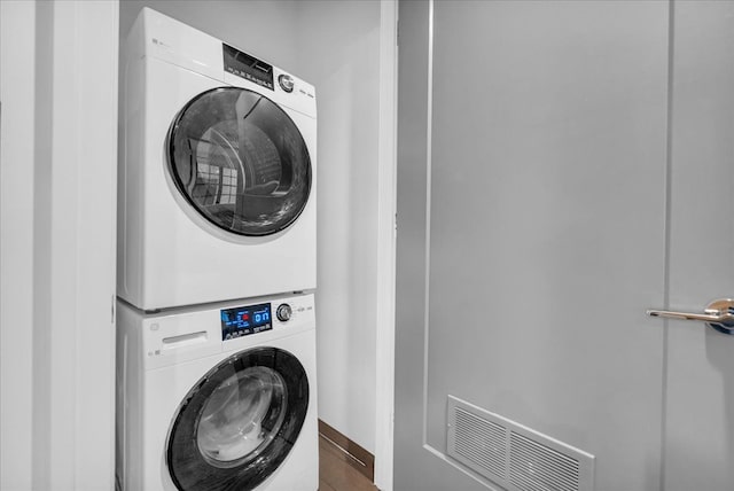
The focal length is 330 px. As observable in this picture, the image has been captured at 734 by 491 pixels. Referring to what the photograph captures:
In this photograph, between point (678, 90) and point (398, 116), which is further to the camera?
point (398, 116)

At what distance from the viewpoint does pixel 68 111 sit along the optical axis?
0.88m

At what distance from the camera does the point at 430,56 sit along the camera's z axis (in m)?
1.27

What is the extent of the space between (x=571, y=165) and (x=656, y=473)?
0.79 meters

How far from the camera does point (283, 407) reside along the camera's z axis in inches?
50.0

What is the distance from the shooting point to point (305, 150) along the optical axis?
1329 mm

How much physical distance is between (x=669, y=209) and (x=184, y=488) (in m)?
1.54

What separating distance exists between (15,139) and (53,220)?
222 millimetres

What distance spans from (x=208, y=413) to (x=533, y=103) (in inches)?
57.5

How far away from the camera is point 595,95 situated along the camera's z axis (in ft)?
2.89

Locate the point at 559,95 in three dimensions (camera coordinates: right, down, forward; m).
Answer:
(0.55, -0.43, 0.95)

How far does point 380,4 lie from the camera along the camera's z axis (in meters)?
1.48

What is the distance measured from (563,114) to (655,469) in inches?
36.8

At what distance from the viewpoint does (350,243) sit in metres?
1.71

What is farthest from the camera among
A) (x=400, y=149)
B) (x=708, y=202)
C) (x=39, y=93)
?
(x=400, y=149)

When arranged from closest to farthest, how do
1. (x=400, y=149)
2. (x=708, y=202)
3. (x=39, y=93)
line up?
(x=708, y=202) < (x=39, y=93) < (x=400, y=149)

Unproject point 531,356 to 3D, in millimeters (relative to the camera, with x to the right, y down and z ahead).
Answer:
(499, 335, 1009)

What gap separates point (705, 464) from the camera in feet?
2.43

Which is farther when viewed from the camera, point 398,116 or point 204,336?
point 398,116

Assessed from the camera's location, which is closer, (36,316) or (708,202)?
(708,202)

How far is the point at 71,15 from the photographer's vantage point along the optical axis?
878 millimetres

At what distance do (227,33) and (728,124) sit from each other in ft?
6.75

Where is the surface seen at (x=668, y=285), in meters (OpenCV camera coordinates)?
(0.71, 0.09, 0.78)
